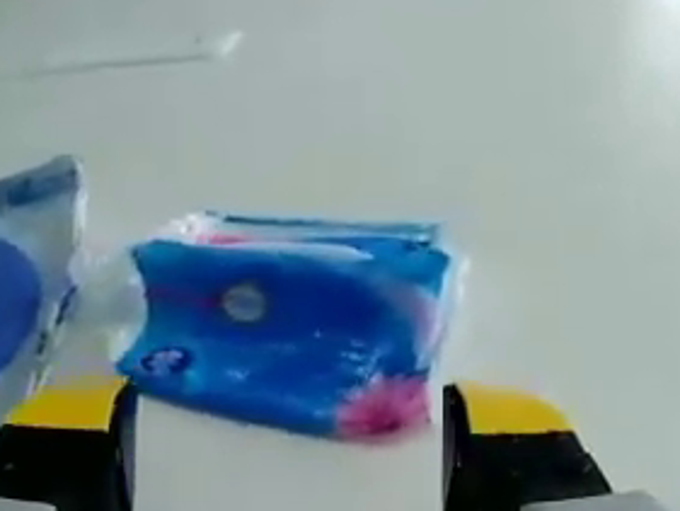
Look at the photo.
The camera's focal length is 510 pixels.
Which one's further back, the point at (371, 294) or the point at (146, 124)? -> point at (146, 124)
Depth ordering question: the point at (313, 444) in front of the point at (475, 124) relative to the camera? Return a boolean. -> True
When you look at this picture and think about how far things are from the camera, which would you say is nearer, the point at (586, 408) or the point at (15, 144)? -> point at (586, 408)
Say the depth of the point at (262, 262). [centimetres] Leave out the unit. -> 20.9
